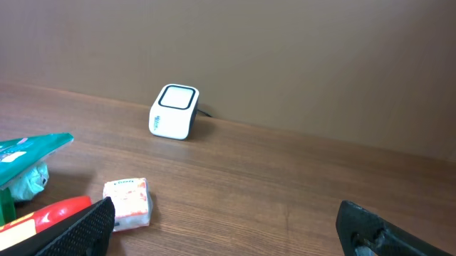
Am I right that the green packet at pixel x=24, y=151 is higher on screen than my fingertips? Yes.
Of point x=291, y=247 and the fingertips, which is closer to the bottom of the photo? Point x=291, y=247.
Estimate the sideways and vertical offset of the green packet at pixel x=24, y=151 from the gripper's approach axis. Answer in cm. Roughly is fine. Left by 25 centimetres, down by 8 centimetres.
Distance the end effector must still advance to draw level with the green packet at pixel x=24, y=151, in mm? 174 millimetres.
